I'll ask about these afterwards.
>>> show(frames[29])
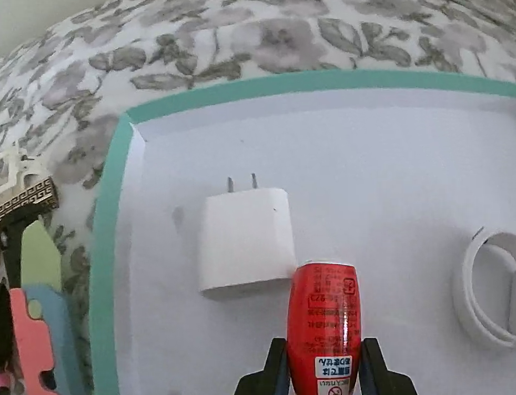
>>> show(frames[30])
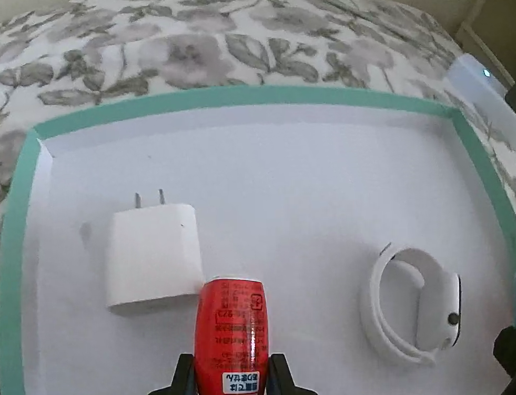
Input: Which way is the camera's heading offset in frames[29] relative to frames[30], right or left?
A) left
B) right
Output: A)
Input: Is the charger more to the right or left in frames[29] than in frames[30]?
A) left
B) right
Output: B)
